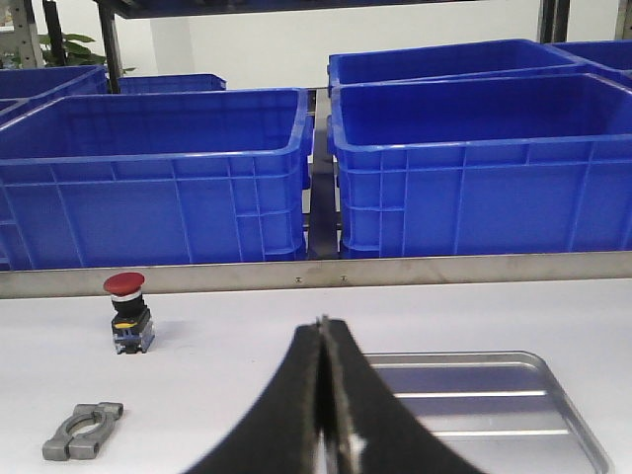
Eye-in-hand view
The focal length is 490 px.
<question>farther from camera: the surface at column 333, row 350 or the surface at column 513, row 368?</question>
<answer>surface at column 513, row 368</answer>
<question>Okay, the surface at column 65, row 443 versus the surface at column 484, row 276: which one's closer to the camera?</question>
<answer>surface at column 65, row 443</answer>
<question>Hey, which is nearer the camera, the surface at column 154, row 151 or the surface at column 199, row 274?</question>
<answer>surface at column 199, row 274</answer>
<question>Depth estimate for the surface at column 628, row 185, please. Give it in inches. Leave out the unit.</question>
<answer>21.5</answer>
<question>How much distance lies between the surface at column 154, row 151 and the surface at column 65, row 443, point to point, in inches? Leave out the unit.</question>
<answer>22.9</answer>
<question>What is the true 3D distance from the surface at column 333, row 350 to the surface at column 199, row 274, in inches? Leave out the unit.</question>
<answer>21.0</answer>
